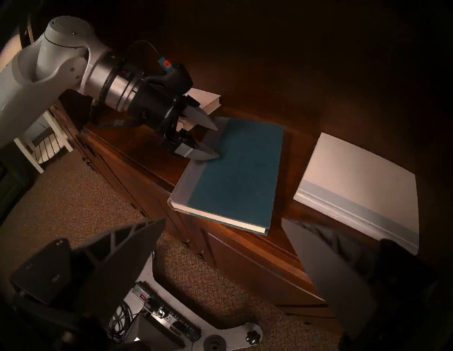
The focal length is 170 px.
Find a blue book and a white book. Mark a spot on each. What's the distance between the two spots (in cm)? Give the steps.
Blue book: at (230, 189), depth ≈ 27.5 cm
White book: at (356, 187), depth ≈ 28.1 cm
Offset across the image ≈ 22.6 cm
Depth offset = 28.1 - 27.5 = 0.6 cm
Total distance = √(offset across the image² + depth offset²) = √(22.6² + 0.6²) = 22.6 cm
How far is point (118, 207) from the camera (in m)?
1.17
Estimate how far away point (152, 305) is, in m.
0.67
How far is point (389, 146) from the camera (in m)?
0.30
